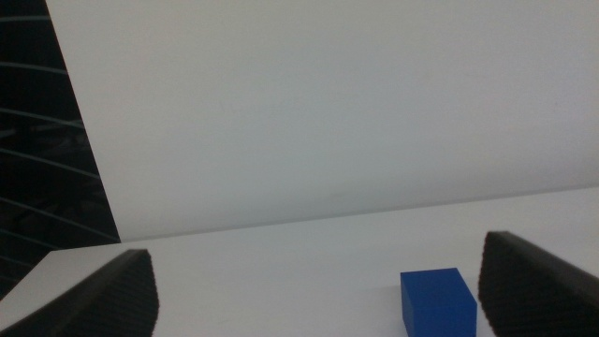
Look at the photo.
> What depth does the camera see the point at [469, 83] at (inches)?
23.3 in
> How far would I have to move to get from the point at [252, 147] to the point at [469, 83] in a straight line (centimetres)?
31.8 cm
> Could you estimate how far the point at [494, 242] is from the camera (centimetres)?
10.9 cm
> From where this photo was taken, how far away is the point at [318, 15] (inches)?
21.7 in
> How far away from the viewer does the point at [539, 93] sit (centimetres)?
60.0 cm
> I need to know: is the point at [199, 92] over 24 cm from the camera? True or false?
True
